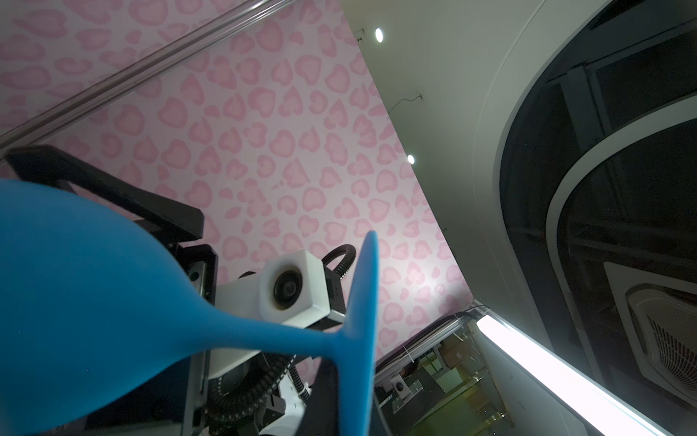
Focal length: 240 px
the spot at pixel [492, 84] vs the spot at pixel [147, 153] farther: the spot at pixel [492, 84]
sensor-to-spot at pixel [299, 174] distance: 71.0 cm
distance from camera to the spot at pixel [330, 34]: 66.7 cm
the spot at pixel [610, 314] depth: 191.6 cm
